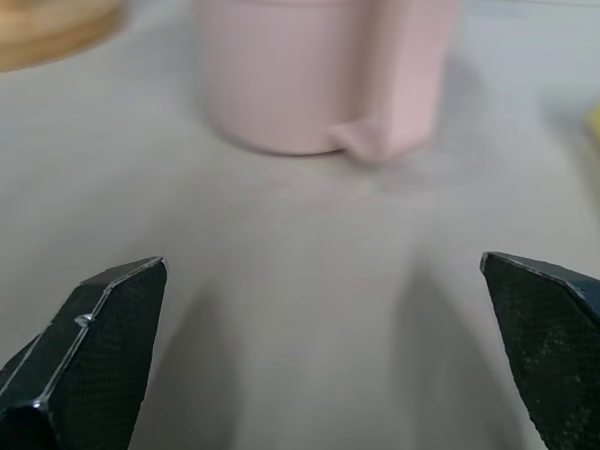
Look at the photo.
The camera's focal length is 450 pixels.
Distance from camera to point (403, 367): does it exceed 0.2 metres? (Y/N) N
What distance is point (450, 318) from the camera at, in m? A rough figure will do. 0.11 metres
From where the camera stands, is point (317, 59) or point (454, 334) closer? Point (454, 334)
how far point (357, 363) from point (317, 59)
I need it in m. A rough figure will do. 0.09 metres
